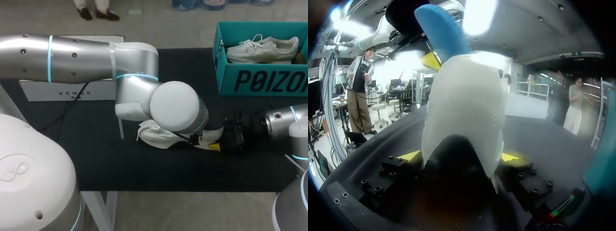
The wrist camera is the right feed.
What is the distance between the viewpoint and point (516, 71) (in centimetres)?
422.9

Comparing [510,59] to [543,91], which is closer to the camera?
[543,91]

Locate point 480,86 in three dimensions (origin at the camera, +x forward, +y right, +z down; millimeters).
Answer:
(64, 14, -20)

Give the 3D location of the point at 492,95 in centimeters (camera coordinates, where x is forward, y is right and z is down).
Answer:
(6.6, 2.4, -1.5)

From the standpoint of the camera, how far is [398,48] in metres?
0.121

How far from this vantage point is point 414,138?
0.181 metres

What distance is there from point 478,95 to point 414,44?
0.144 metres

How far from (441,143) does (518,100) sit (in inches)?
16.97

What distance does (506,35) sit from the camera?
8.919ft

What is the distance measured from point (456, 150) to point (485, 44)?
5537mm

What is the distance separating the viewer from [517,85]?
4402mm

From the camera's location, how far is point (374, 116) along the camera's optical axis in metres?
2.130

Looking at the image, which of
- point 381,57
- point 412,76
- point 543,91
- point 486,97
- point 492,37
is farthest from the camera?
point 381,57

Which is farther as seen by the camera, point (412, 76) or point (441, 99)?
point (412, 76)

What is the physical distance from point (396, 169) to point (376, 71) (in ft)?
20.977

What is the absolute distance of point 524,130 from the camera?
256mm

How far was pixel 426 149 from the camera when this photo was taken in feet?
0.240

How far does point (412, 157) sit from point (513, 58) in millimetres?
5808

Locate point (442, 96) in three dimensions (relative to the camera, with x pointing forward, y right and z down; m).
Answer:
(0.066, -0.011, -0.014)

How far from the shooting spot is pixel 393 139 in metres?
0.164

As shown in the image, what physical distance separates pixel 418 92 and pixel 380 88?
3.960 meters

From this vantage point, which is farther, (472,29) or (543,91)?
(472,29)

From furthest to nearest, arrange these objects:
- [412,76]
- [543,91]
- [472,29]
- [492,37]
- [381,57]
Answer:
[381,57] → [492,37] → [472,29] → [543,91] → [412,76]
